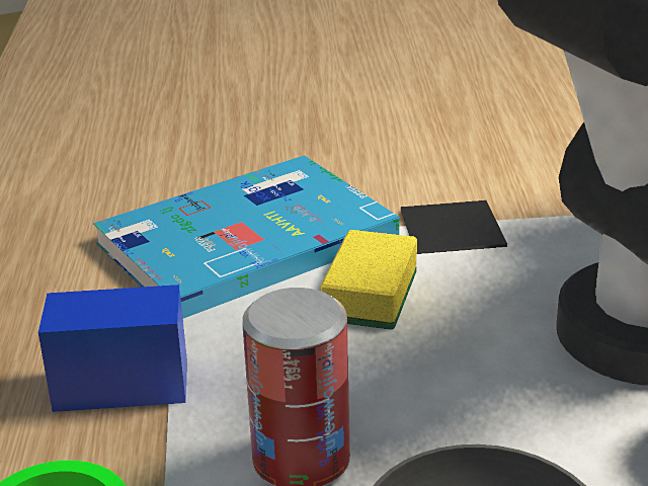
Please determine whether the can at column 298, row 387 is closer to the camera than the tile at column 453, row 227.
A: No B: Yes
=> B
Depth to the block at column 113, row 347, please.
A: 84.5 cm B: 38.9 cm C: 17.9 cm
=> A
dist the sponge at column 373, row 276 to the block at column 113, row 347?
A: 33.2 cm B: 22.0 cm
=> B
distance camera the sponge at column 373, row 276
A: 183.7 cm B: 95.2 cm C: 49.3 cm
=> B
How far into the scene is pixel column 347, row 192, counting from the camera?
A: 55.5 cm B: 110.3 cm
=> B
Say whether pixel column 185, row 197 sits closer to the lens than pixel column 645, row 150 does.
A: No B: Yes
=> A
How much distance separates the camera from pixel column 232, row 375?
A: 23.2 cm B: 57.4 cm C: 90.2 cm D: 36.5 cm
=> C
